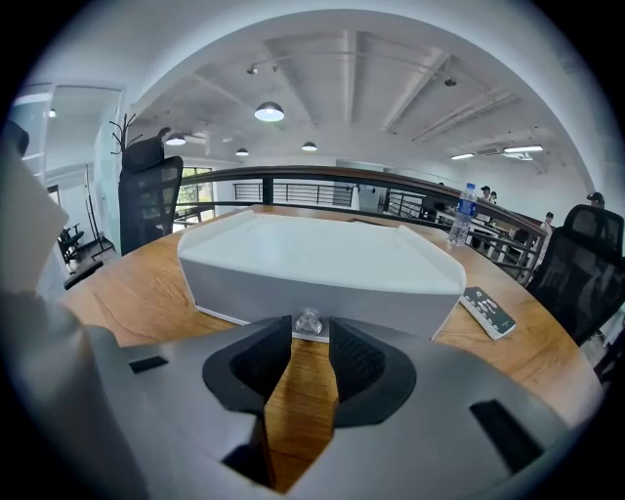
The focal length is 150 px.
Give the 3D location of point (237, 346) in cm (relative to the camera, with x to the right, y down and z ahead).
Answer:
(-3.4, 4.5, 5.6)

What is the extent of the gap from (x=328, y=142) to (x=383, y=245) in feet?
19.788

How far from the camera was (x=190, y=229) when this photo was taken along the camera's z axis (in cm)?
36.1

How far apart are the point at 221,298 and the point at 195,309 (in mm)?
53

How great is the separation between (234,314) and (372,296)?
128 mm

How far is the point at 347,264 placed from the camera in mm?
115

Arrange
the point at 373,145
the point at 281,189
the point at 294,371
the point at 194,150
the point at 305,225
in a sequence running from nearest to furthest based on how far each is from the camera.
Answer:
the point at 294,371, the point at 305,225, the point at 194,150, the point at 373,145, the point at 281,189

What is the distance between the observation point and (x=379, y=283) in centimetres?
10.1

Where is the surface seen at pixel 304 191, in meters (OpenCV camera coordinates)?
(-0.347, -2.330, 5.960)

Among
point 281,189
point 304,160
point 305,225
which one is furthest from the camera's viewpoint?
point 281,189

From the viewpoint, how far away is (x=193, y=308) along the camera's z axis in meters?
0.135

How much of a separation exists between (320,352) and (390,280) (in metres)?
0.084

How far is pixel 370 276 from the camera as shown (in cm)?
10.5

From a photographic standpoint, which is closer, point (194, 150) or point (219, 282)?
point (219, 282)

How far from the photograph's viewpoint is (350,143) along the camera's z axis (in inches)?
180.83

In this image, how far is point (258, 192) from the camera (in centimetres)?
634.8

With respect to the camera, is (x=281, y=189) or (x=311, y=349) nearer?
(x=311, y=349)

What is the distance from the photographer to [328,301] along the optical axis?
0.107m

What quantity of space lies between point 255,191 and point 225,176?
245.87 inches

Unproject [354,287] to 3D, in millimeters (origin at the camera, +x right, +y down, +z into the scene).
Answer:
(30, 29, 101)

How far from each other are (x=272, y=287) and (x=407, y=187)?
33.55 inches

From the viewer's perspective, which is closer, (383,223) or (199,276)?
(199,276)

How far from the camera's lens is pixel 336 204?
18.863 feet
